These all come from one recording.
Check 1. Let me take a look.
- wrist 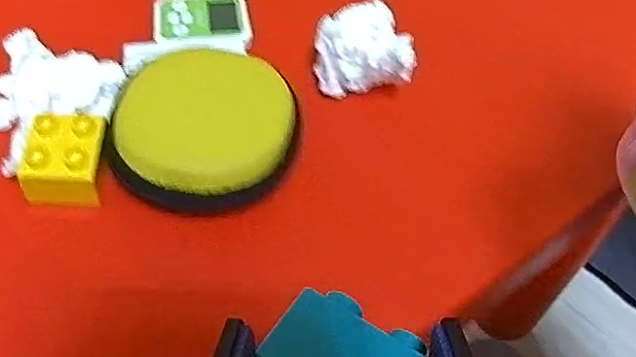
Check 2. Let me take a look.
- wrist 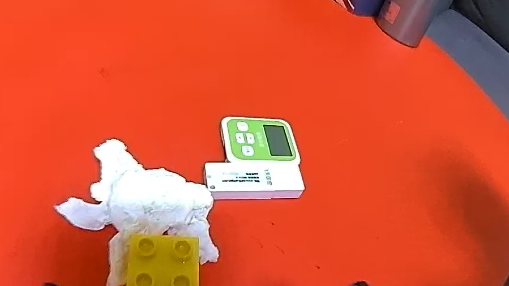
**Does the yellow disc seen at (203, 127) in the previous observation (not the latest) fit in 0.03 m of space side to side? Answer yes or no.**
no

